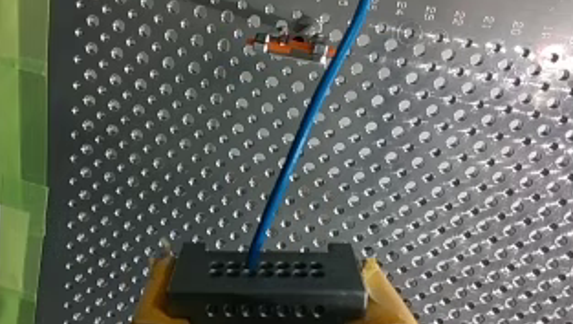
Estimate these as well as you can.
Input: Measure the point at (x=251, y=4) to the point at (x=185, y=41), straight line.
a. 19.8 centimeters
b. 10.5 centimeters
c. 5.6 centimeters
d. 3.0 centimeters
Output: c
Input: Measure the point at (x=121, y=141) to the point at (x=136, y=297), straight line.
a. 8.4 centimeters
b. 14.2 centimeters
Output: b
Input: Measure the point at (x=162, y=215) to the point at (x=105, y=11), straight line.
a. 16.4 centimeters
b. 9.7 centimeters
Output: a
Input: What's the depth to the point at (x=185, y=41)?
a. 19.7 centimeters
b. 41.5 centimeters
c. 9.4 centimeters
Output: b
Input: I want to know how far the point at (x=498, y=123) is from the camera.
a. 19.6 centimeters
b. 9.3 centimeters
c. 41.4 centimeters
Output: c
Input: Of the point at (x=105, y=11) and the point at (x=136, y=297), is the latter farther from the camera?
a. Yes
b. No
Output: a
